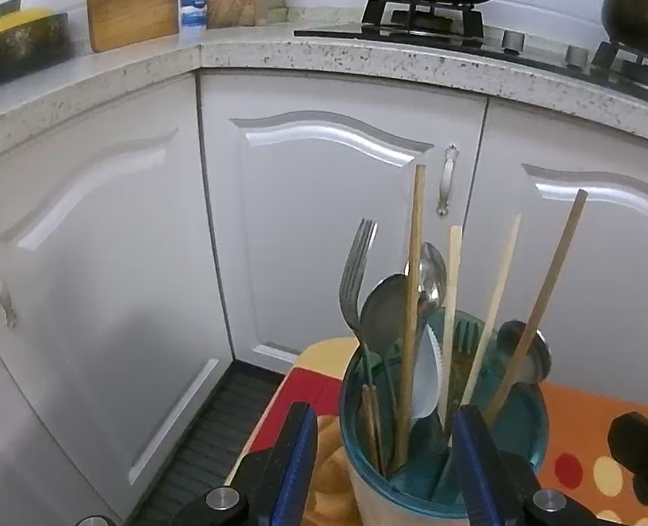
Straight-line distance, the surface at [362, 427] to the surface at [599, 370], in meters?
0.635 m

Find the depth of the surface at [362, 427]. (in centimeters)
23.9 cm

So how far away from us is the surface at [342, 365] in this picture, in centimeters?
42.1 cm

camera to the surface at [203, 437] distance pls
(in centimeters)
89.6 cm

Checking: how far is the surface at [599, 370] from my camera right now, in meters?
0.661 m

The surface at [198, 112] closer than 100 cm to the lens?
yes

